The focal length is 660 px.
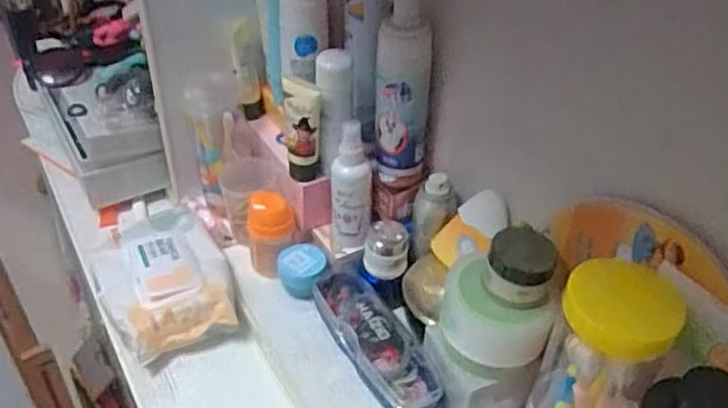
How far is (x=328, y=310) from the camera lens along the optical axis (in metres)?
0.645

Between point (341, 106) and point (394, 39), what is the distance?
8.0 centimetres

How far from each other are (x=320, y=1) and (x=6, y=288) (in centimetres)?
54.6

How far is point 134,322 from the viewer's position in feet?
2.012

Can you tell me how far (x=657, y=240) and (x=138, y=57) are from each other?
0.666 metres

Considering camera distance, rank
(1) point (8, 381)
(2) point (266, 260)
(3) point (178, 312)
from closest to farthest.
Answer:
(3) point (178, 312), (2) point (266, 260), (1) point (8, 381)

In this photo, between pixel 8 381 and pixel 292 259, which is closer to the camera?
pixel 292 259

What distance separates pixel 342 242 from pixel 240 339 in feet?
0.459

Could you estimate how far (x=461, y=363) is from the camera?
1.802 feet

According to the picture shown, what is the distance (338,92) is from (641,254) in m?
0.298

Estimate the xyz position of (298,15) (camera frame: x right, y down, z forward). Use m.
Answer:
(-0.060, -0.174, 0.611)

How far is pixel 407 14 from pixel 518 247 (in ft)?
0.723

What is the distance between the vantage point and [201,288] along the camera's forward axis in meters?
0.636

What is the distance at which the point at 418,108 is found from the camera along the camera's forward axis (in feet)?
2.011

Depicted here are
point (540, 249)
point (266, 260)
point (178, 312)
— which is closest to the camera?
point (540, 249)

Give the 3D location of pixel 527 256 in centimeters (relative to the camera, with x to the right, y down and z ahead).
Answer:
(12.4, 4.0, 50.3)

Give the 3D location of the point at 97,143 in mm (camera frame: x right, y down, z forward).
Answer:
(-297, -68, 739)

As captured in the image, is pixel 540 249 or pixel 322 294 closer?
pixel 540 249

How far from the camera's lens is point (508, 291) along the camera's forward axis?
1.657 ft

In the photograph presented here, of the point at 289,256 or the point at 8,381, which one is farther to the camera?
the point at 8,381

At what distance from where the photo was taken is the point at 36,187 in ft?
7.035

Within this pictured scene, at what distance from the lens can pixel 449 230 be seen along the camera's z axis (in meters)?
0.609

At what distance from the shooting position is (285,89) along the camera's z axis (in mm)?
626
